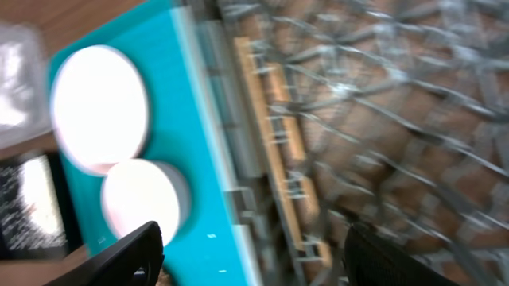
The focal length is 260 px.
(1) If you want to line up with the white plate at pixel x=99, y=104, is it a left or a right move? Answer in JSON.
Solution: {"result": "left"}
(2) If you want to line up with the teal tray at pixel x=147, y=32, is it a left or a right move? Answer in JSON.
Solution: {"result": "left"}
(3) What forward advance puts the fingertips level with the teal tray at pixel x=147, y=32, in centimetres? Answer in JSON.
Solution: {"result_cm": 30.6}
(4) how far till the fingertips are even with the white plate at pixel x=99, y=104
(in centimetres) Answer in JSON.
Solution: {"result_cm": 30.7}
